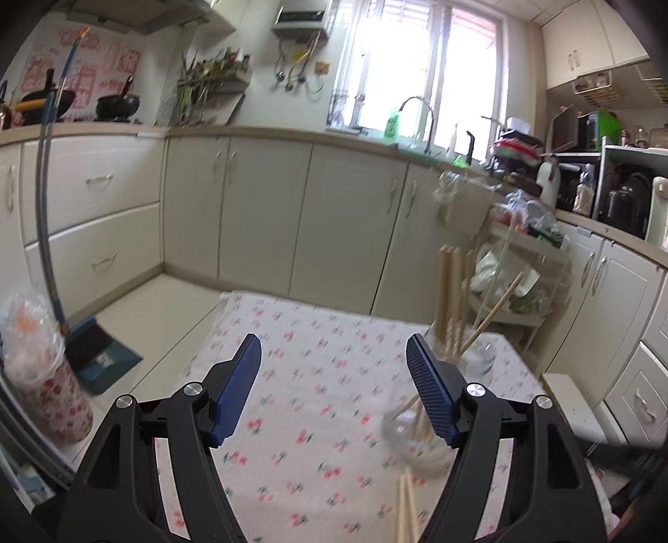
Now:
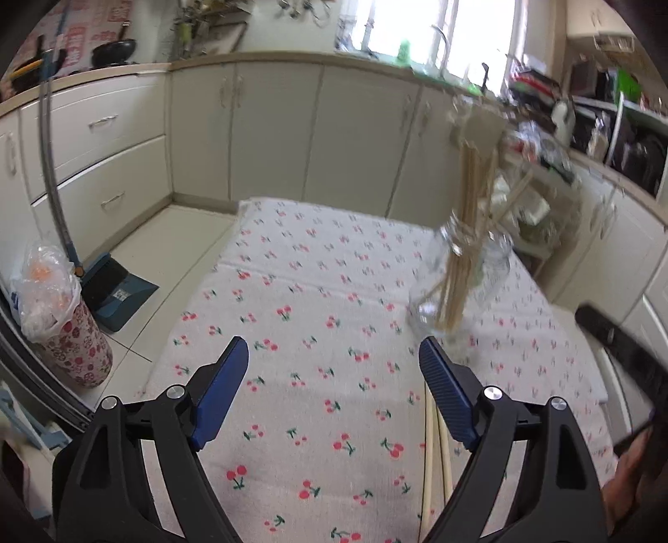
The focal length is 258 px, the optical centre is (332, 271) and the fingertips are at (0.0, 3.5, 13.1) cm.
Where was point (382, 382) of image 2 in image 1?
[353, 497]
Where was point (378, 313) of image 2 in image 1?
[352, 426]
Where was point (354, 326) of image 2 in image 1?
[326, 441]
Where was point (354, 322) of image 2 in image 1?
[327, 436]
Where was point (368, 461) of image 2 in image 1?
out of view
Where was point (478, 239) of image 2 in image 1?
[454, 355]
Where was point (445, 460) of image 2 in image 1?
out of view
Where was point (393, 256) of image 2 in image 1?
[372, 360]
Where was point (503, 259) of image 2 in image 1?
[487, 363]
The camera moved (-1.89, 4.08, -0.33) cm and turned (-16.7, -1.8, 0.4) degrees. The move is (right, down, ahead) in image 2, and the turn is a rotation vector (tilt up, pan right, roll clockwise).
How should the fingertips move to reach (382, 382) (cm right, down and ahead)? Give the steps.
Same point in image 1: (353, 497)
Lens distortion: noticeable, but triangulation still works here
Corrected for the turn = (353, 497) rotated by (16.7, 1.8, -0.4) degrees = (358, 389)
Parallax in x = 358 − 382 = -24 px
Pixels from centre = 358 − 332 = 26 px
Depth = (focal length × move right − pixels from centre × move ahead) / parallax = (258 × (-1.89) − 26 × (-0.33)) / (-24) = (-487.62 − (-8.58)) / (-24) = -479.04 / (-24) = 20.0 cm
Right of the camera ≈ 4.3 cm
Down from the camera ≈ 9.3 cm
From the fingertips = (right, down, depth) − fingertips = (4.3, 9.3, 20.0) − (0.0, 3.5, 13.1) = (4.3, 5.8, 6.9) cm
Is that point where the fingertips would close? no
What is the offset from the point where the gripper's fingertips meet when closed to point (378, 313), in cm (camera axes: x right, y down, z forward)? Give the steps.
Same point in image 1: (352, 426)
Lens distortion: too large to triangulate
Estimated depth ≈ 26.1 cm
Right of the camera ≈ 4.8 cm
Down from the camera ≈ 4.3 cm
From the fingertips = (right, down, depth) − fingertips = (4.8, 4.3, 26.1) − (0.0, 3.5, 13.1) = (4.8, 0.8, 13.0) cm
Is that point where the fingertips would close? no
